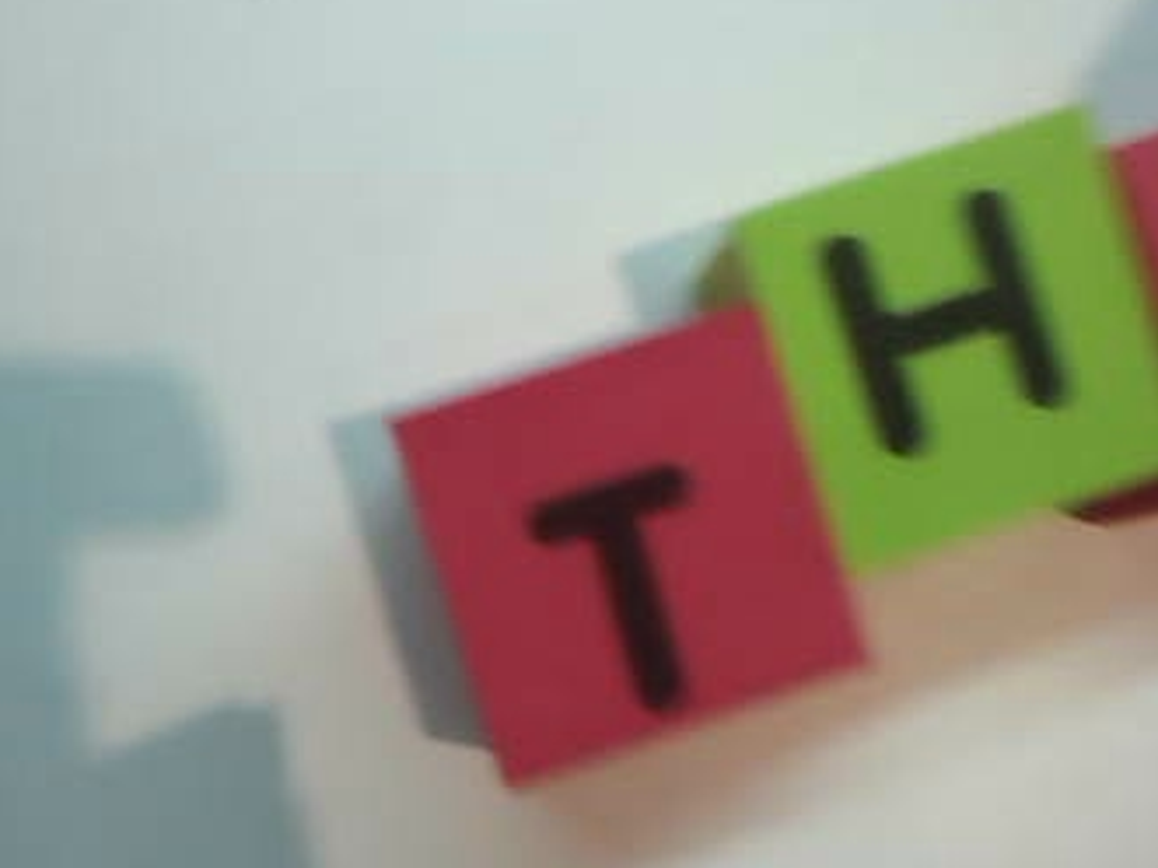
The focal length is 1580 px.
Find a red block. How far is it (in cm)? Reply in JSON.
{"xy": [617, 502], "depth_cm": 20.0}
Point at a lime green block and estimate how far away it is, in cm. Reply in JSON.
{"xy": [1016, 432], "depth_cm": 20.6}
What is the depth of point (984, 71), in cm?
26.0
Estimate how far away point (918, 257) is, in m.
0.206
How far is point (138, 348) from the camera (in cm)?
24.5
